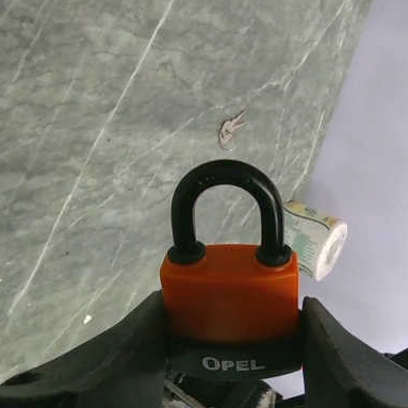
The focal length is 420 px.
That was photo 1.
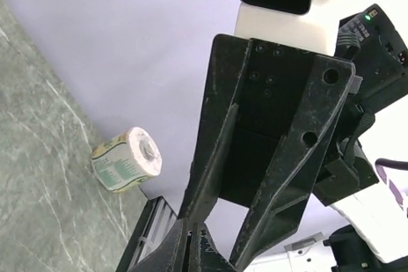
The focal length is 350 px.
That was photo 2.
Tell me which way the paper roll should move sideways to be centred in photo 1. Left.
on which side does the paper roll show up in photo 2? Left.
